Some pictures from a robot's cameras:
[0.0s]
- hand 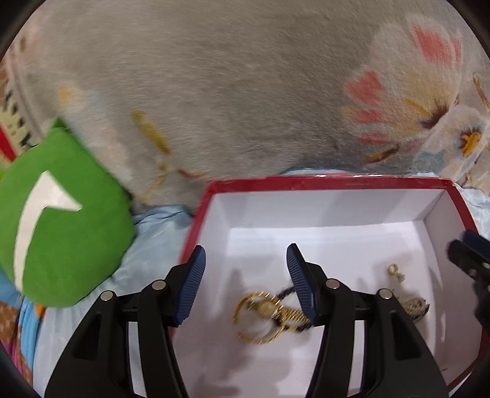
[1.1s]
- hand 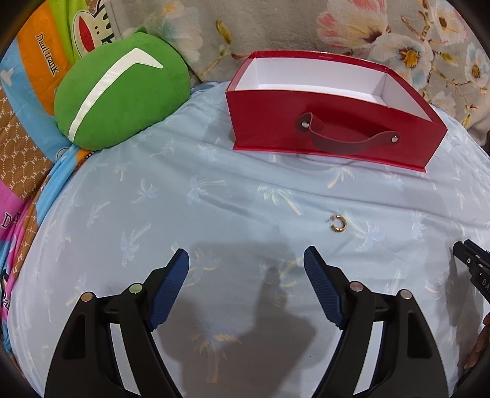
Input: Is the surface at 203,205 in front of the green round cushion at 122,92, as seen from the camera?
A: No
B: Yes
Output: B
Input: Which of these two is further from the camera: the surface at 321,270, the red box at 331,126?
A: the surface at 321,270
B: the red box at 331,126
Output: B
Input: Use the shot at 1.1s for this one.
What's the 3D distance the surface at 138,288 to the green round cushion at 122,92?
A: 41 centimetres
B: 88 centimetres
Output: A
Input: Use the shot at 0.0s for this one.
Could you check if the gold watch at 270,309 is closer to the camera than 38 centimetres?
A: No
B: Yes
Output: B
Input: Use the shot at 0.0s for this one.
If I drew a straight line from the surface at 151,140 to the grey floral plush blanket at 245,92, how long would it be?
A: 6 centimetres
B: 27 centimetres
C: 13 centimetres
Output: C
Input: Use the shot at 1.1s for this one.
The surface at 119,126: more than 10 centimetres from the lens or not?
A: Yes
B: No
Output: A
